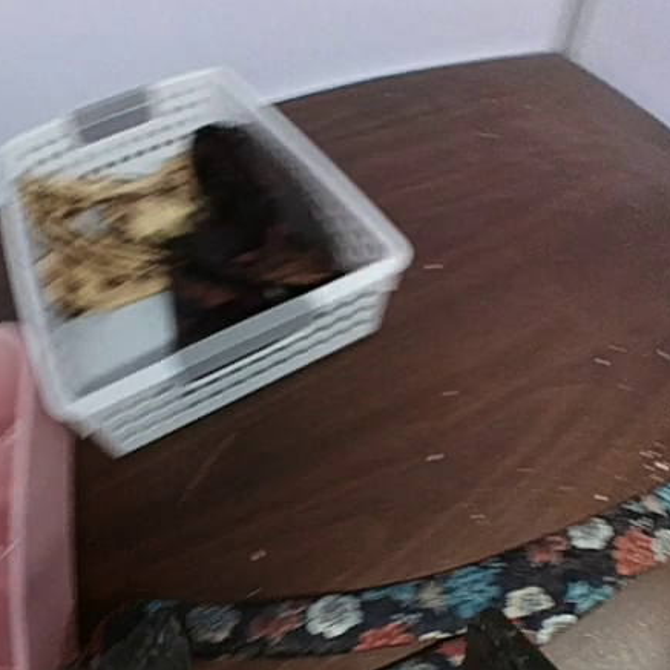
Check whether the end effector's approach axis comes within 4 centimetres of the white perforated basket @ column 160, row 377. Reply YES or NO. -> NO
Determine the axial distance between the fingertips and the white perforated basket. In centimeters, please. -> 15.5 centimetres from the fingertips.
